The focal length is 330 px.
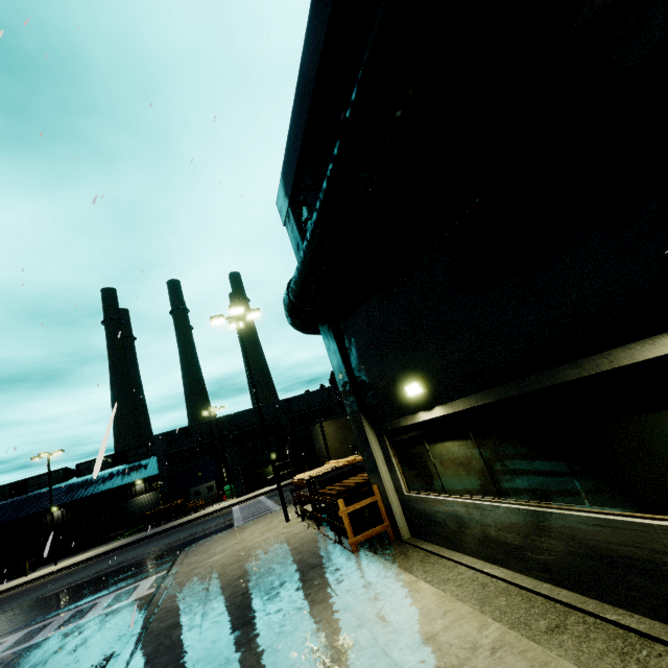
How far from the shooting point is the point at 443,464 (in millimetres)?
6492

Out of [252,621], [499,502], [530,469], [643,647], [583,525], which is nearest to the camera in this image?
[643,647]

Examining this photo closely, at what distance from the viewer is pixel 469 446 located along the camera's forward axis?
5.70 meters

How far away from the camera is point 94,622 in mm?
10445

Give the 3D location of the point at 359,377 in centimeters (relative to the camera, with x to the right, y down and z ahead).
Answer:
(68, 116, 895)

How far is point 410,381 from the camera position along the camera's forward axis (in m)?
6.54

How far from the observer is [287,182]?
10359 millimetres

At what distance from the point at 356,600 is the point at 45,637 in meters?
12.0

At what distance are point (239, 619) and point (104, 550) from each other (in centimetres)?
3082

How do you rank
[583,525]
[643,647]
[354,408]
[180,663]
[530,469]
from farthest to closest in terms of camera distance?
[354,408] → [180,663] → [530,469] → [583,525] → [643,647]

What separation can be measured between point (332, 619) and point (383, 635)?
1197 mm

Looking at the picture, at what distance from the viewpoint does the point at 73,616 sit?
1202 cm

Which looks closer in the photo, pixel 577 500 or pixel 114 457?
pixel 577 500

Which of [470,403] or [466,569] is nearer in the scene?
[470,403]

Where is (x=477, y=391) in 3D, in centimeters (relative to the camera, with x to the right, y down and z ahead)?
(219, 88, 509)

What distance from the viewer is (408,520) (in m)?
8.00

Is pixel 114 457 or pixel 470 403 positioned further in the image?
pixel 114 457

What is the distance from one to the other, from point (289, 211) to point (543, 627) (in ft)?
35.8

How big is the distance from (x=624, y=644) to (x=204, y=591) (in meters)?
9.30

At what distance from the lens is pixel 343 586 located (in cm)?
644

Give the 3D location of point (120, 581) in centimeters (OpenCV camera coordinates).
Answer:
(-966, 1122, 1512)

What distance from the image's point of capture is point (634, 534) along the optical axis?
11.3 ft

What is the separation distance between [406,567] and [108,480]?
49023mm
